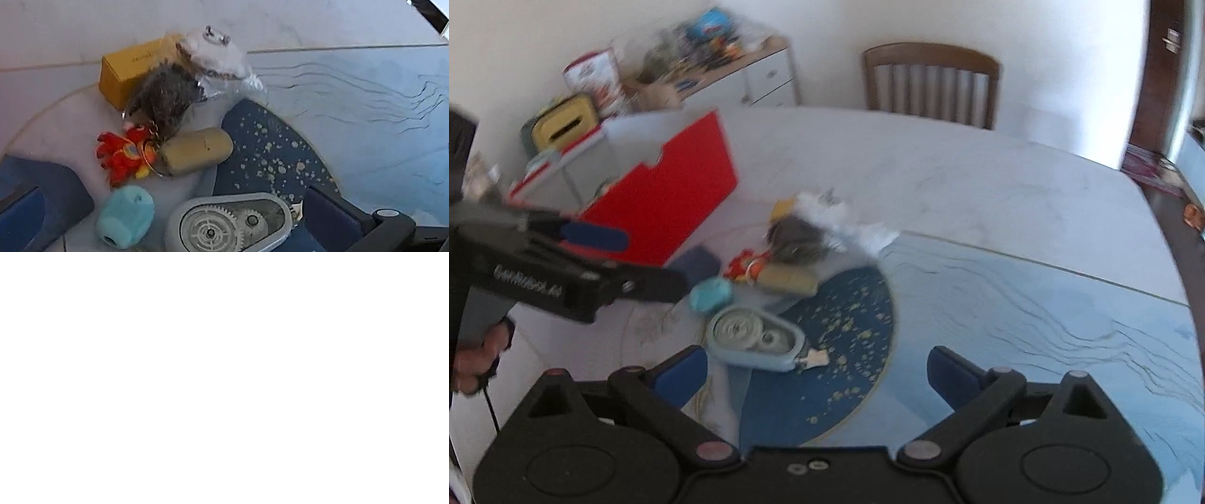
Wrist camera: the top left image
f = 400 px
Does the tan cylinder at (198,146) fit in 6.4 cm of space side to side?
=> Yes.
